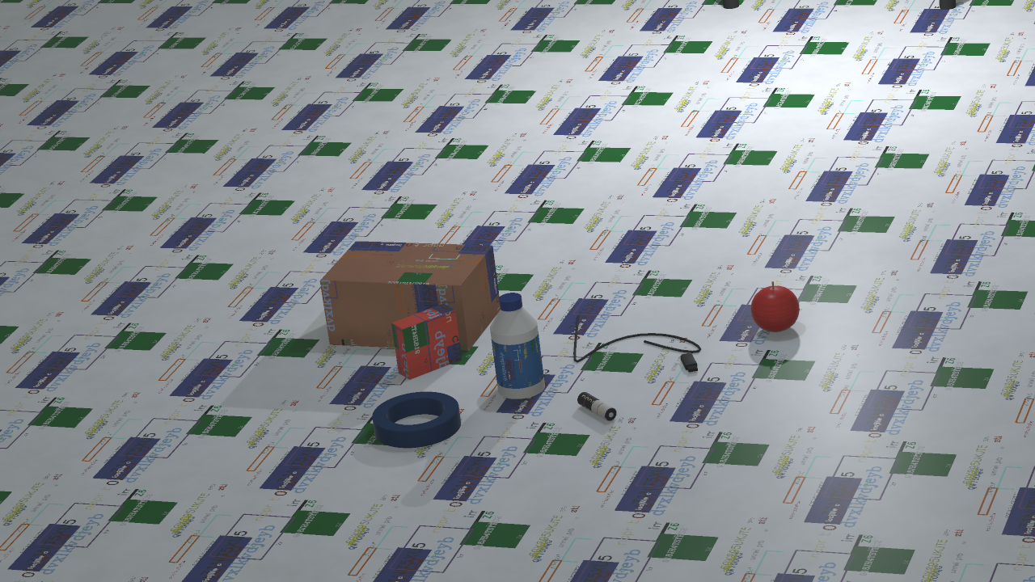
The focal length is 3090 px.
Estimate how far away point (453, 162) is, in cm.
482.3
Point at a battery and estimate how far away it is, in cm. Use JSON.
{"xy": [597, 406], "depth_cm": 395.1}
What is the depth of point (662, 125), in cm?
486.5
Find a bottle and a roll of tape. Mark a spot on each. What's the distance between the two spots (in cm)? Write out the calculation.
Bottle: at (517, 350), depth ≈ 400.4 cm
Roll of tape: at (419, 431), depth ≈ 393.0 cm
Gap across the image ≈ 16.1 cm
Depth gap = 400.4 − 393.0 = 7.4 cm
Straight-line distance = √(gap across the image² + depth gap²) = √(16.1² + 7.4²) = 17.7 cm
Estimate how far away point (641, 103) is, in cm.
496.3
